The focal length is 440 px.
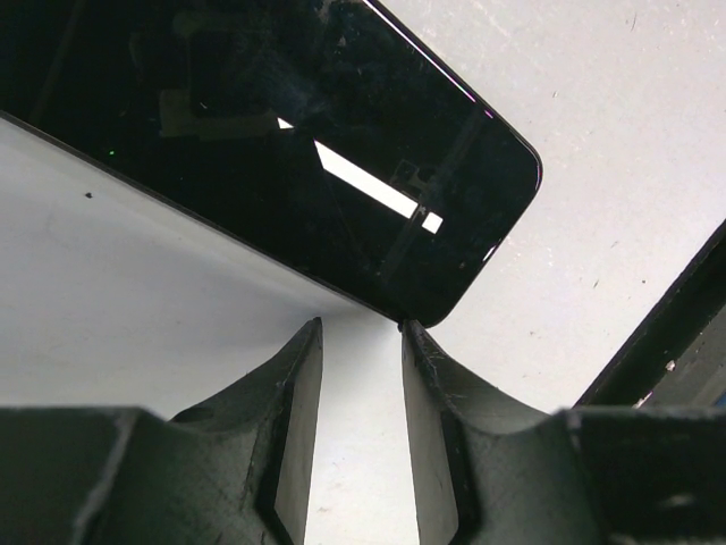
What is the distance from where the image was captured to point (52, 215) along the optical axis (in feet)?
0.364

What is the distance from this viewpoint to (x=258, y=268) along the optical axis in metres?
0.134

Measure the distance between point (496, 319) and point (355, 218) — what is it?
79mm

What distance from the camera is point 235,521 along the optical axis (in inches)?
2.58

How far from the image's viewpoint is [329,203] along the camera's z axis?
12.6 centimetres

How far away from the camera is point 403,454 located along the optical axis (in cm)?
19.2

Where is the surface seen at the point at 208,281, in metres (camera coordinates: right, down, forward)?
(-0.047, 0.001, 0.131)

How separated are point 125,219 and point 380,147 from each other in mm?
71

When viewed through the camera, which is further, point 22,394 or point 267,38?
point 22,394

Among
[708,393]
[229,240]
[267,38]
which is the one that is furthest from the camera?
[708,393]

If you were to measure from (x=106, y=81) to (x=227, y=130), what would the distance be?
0.027m

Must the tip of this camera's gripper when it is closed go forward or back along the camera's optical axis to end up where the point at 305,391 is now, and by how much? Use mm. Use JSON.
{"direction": "back", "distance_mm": 32}

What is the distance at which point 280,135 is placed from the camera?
114 mm

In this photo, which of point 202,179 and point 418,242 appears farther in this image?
point 418,242

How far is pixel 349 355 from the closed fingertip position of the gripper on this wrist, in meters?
0.016

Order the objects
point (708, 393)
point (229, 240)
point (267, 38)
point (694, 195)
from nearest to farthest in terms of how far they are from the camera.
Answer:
point (267, 38), point (229, 240), point (694, 195), point (708, 393)

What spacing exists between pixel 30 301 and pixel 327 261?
8.1cm

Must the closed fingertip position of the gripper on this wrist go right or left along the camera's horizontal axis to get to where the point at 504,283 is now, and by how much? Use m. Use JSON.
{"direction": "right", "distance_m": 0.054}

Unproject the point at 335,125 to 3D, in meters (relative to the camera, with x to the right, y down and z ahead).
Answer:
(-0.008, -0.040, 0.117)

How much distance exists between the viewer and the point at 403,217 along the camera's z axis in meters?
0.135

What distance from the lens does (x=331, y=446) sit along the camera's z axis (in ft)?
0.578

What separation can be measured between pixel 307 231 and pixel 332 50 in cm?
4.7

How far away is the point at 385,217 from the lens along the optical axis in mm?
133

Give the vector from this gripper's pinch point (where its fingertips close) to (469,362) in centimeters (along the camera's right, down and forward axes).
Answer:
(4.4, 1.8, 3.2)

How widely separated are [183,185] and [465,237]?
0.283ft

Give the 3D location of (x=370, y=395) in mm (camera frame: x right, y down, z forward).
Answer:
(1, 46, 171)
